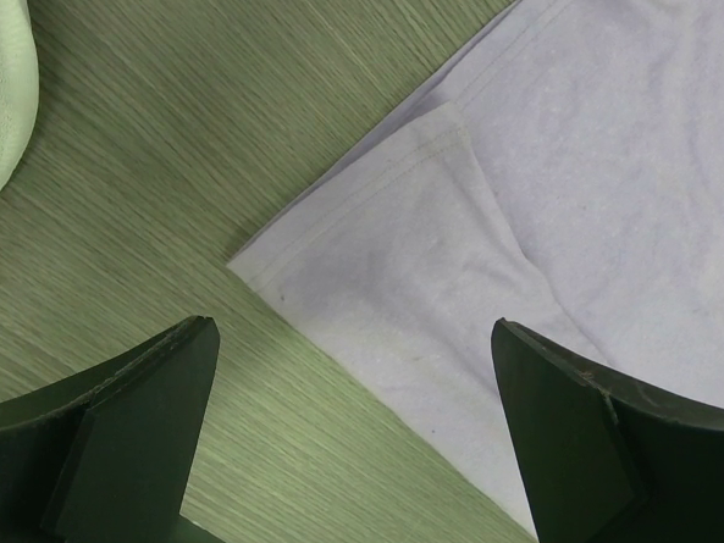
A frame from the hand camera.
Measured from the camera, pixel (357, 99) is 24 cm away.
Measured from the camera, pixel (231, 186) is 23 cm away.
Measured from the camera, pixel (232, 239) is 23 cm away.
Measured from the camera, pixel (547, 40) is 25 cm away.
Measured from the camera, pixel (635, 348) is 30 cm away.
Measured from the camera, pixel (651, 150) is 28 cm away.
